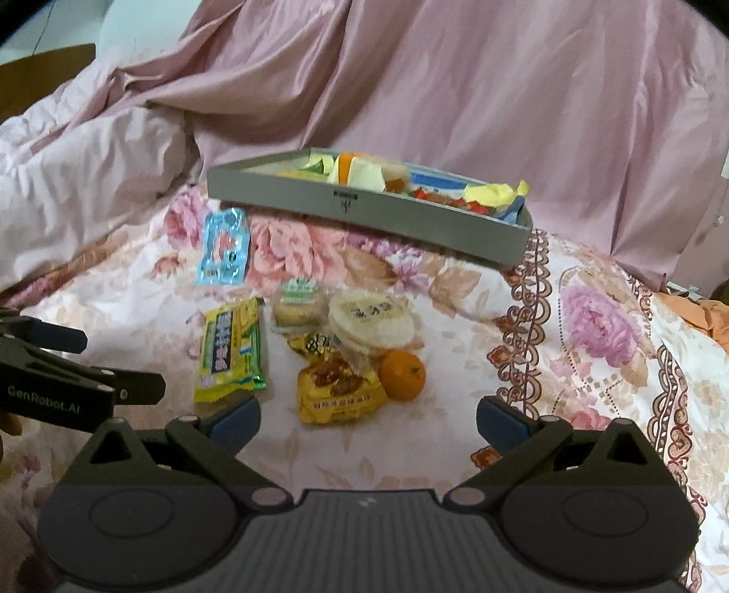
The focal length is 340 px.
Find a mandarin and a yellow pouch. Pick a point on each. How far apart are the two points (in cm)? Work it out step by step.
Mandarin: at (402, 374), depth ≈ 24.4 cm
Yellow pouch: at (340, 388), depth ≈ 24.2 cm
Offset in the image plane ≈ 4.7 cm
Depth offset = 24.4 - 24.2 = 0.2 cm
Straight-line distance = √(offset in the image plane² + depth offset²) = √(4.7² + 0.2²) = 4.7 cm
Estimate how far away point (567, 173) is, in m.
0.500
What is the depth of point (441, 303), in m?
0.315
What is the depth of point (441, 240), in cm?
28.6
